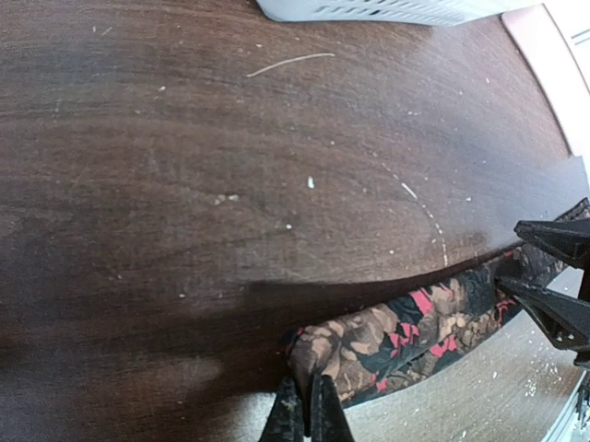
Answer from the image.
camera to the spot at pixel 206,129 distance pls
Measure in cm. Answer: 10.9 cm.
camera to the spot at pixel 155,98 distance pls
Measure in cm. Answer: 10.1 cm.
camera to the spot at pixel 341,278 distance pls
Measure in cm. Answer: 12.8 cm.
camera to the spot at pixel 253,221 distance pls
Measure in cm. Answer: 11.3 cm.
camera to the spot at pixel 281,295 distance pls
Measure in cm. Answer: 11.4 cm.
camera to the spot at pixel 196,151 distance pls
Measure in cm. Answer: 10.6 cm.
